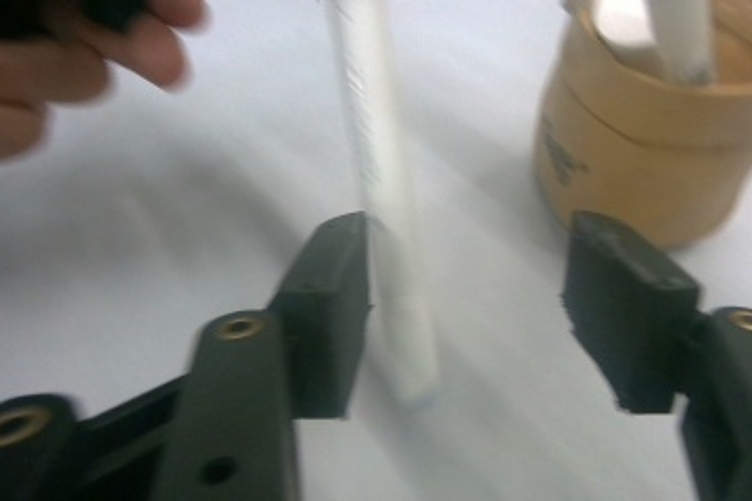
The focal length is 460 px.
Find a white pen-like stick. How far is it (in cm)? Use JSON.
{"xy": [686, 74], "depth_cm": 11.2}
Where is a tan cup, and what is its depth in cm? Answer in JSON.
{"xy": [650, 145], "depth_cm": 13.0}
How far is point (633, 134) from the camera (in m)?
0.13
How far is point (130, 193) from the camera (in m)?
0.21
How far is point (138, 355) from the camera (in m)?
0.16
